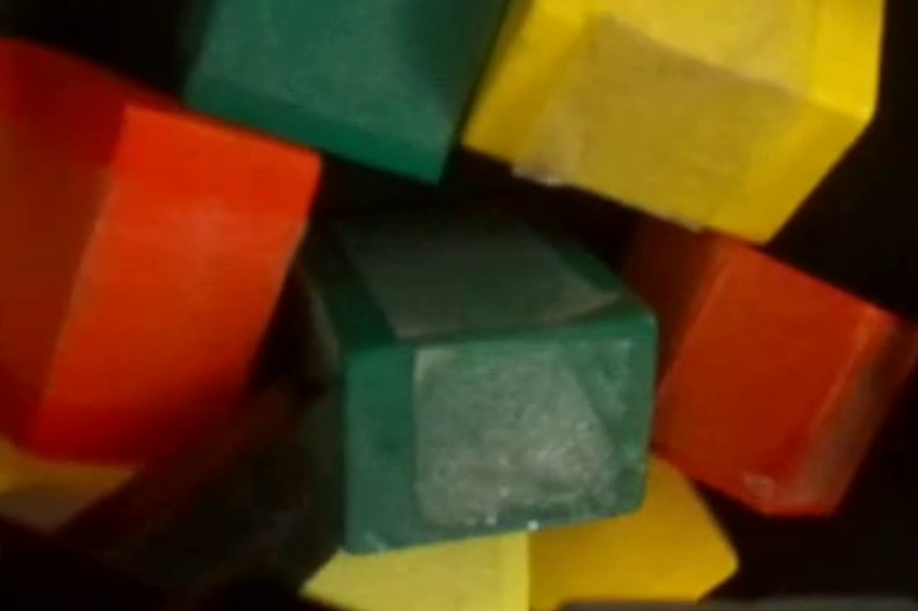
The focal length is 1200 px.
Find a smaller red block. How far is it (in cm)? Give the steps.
Pixel: (786, 372)
Edges: (692, 479), (794, 267)
Apparent size = √((794 − 692)² + (479 − 267)²) = 235 px
Physical size ≈ 3.0 cm
Distance = focal length × physical size ÷ apparent size = 1200 × 3.0 ÷ 235 = 15.3 cm
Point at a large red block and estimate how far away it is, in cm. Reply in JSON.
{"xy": [113, 257], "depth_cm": 12.2}
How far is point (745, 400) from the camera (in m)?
0.150
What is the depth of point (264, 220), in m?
0.128
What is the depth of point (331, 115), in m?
0.127
